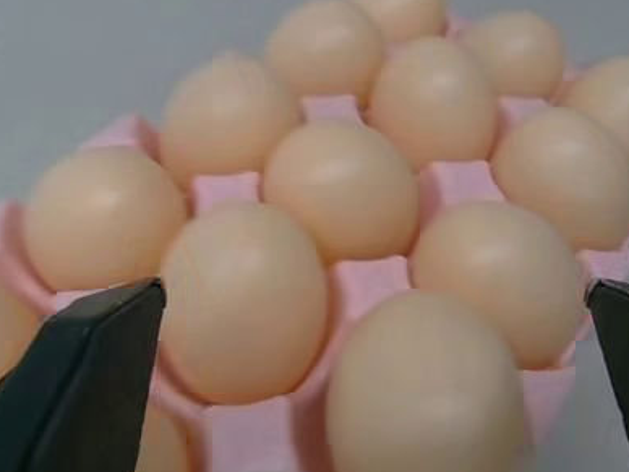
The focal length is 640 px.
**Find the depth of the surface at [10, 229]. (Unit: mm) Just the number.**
151

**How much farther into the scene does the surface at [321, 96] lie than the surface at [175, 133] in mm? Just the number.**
26

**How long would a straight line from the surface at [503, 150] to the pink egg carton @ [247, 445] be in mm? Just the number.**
105

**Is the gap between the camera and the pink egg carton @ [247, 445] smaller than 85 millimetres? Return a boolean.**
false

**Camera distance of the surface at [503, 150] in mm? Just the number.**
173

